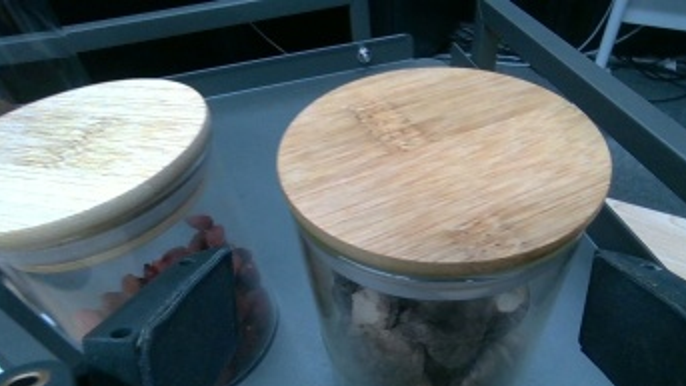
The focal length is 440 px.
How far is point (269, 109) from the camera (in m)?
0.279
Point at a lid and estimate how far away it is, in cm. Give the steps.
Pixel: (445, 165)
Edges: (279, 173), (609, 173)
Size in pixels = 609 − 279 = 330 px
Real size ≈ 6.3 cm
Distance = focal length × real size ÷ size in pixels = 440 × 6.3 ÷ 330 = 8.4 cm
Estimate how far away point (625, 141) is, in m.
0.154
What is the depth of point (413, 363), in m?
0.097
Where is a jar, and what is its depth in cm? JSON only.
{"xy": [91, 199], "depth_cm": 8.9}
